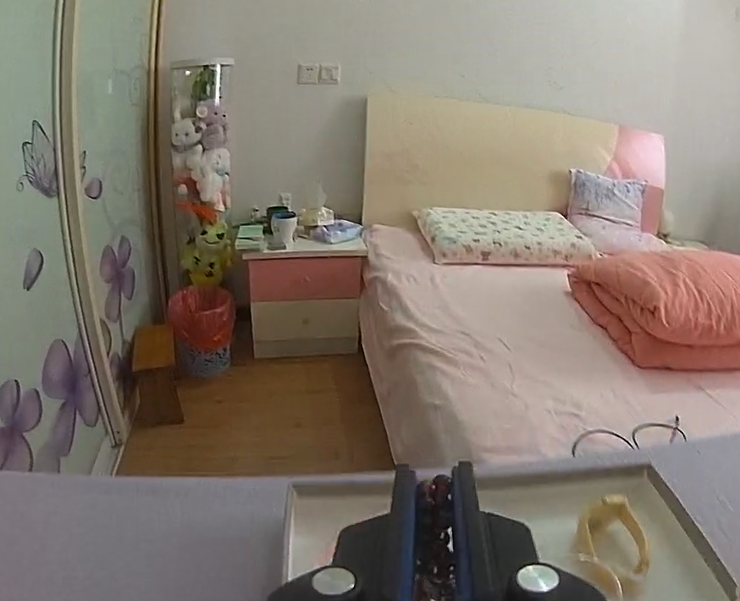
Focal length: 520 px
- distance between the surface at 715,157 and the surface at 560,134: 1.1 m
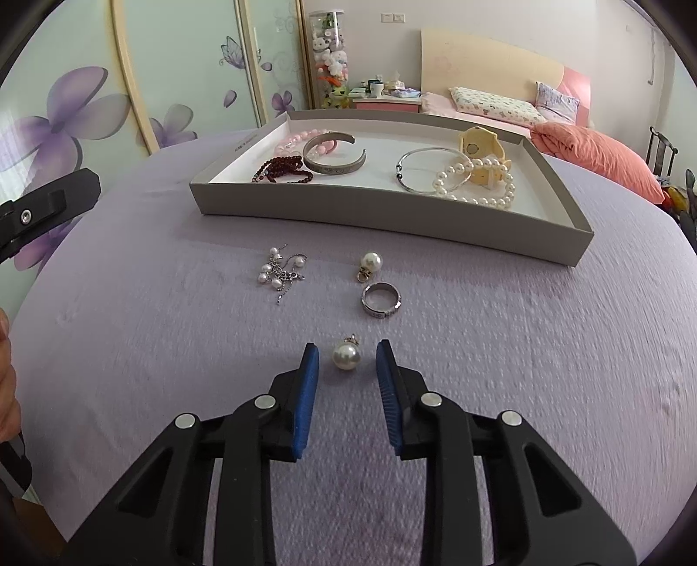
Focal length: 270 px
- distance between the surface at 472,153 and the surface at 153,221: 0.4 m
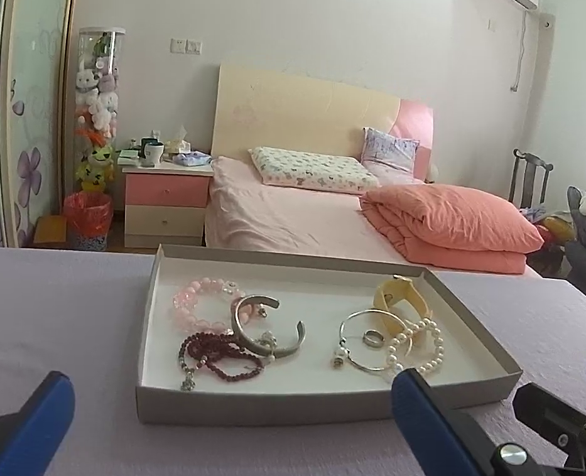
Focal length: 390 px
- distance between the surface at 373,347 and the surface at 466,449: 0.3 m
